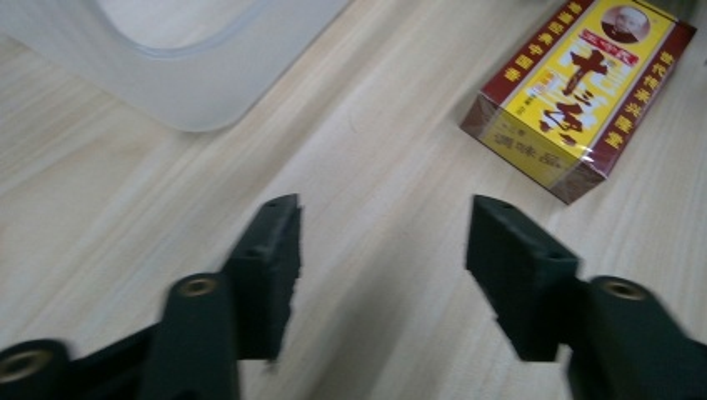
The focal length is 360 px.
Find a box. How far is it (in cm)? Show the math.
Location: (561, 105)
Edge pixels: (522, 49), (640, 121)
Apparent size = sqrt((640 - 522)^2 + (121 - 49)^2) = 138 px
Real size: about 5.6 cm
Depth = focal length * real size / apparent size = 360 * 5.6 / 138 = 14.6 cm
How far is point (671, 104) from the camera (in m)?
0.188
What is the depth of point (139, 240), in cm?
13.0
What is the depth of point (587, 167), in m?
0.137
